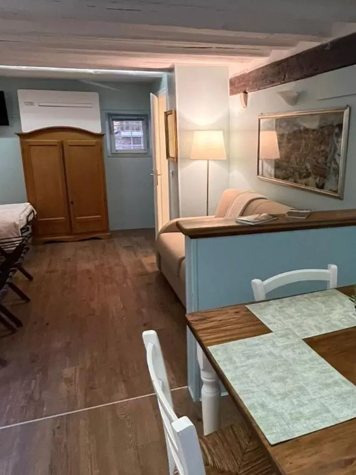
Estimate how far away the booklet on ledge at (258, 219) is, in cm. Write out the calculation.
Endpoints: (235, 222), (277, 216)
Actual span ≈ 24.5 cm
Span in the image = √((277 − 235)² + (222 − 216)²) = 42 px
Focal length ≈ 380 px
Depth = focal length × actual span / span in the image = 380 × 24.5 / 42 = 221.7 cm
